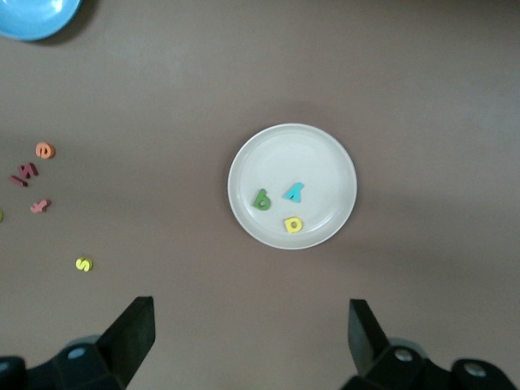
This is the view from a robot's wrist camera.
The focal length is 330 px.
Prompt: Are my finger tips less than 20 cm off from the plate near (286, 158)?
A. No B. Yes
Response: A. No

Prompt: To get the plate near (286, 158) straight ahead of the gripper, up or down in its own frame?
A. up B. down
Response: A. up

